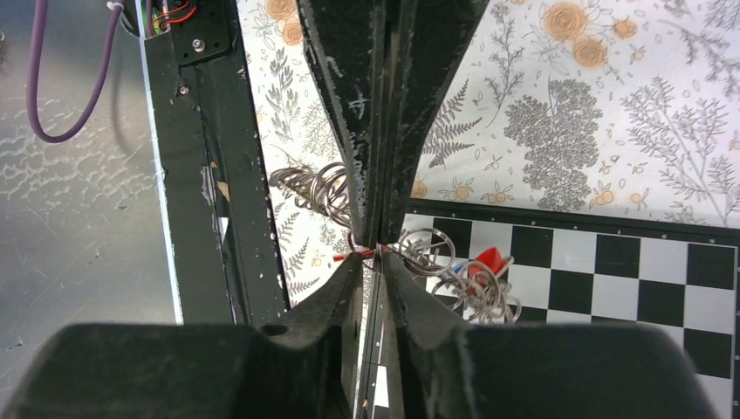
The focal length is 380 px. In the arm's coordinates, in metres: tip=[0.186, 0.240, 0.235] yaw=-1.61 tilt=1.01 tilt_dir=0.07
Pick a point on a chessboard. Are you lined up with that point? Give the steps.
Chessboard: pixel (586, 277)
Going straight down, the gripper lands at: (415, 261)
Error right in the image: about 0.149 m
Error up in the image: about -0.015 m
Image right, in the arm's axes = (cos(yaw), sin(yaw)) = (cos(-1.61), sin(-1.61)) = (-0.039, -0.999)
Image up, in the arm's axes = (-sin(yaw), cos(yaw)) = (0.999, -0.039)
Move = error right * image right + error up * image up = 0.149 * (-0.039, -0.999) + (-0.015) * (0.999, -0.039) = (-0.021, -0.148) m
Target = tip + move = (0.186, 0.240) + (-0.021, -0.148) = (0.165, 0.092) m
Length of the move = sqrt((-0.021)^2 + (-0.148)^2) = 0.149 m
Lined up (within 0.02 m)? 0.149 >= 0.02, so no
